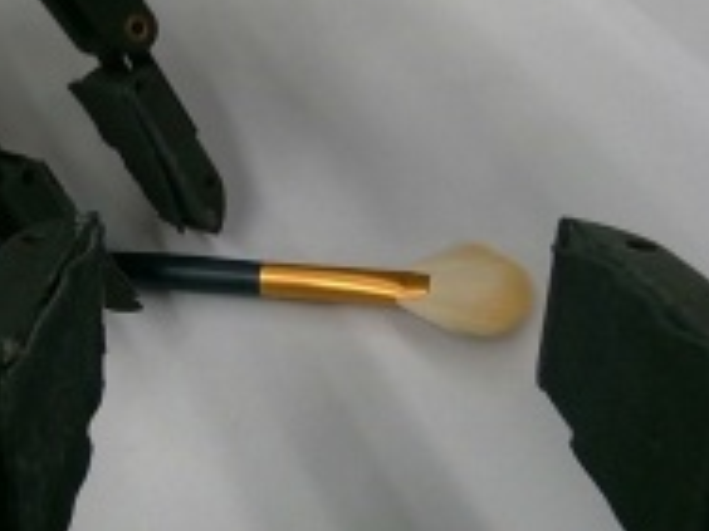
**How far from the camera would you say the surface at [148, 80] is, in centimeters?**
15.8

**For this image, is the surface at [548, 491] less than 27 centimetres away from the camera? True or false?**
True

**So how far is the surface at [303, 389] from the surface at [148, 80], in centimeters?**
7.0

